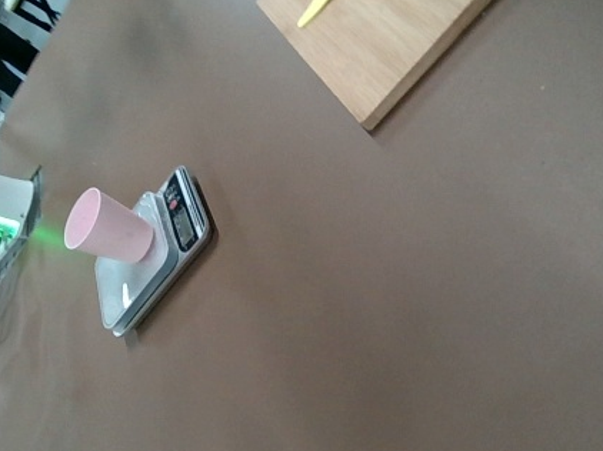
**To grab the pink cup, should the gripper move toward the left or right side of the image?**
left

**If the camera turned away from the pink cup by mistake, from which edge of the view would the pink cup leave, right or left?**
left

